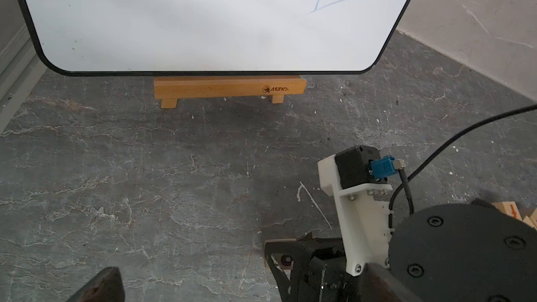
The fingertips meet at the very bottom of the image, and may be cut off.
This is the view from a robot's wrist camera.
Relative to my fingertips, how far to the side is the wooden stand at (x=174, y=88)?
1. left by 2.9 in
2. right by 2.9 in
1. left by 2.9 in

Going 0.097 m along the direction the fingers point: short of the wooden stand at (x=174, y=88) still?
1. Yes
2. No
1. Yes

